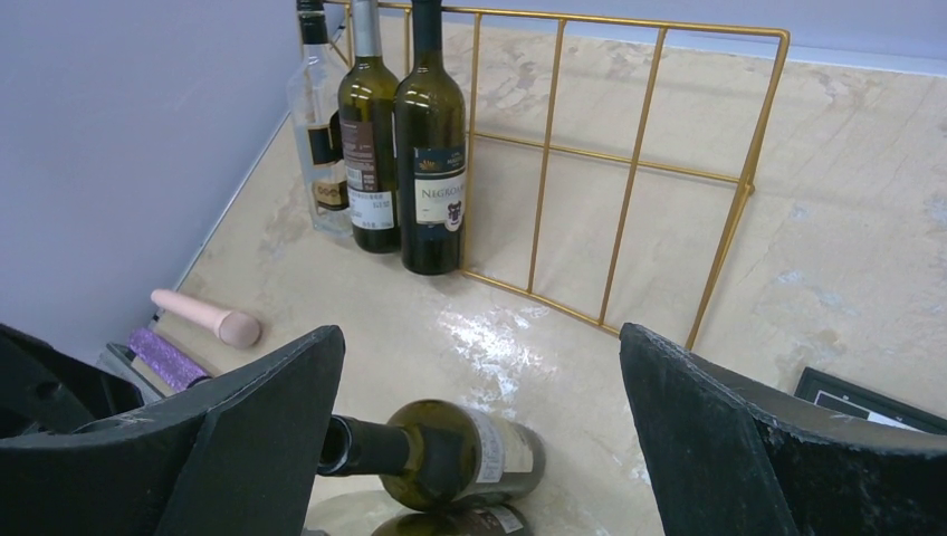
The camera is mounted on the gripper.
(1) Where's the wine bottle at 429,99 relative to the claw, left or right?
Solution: left
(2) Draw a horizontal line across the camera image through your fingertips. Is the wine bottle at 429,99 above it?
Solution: yes
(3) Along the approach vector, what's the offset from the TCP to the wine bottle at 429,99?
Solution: 36.0 cm
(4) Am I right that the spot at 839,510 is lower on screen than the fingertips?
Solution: yes
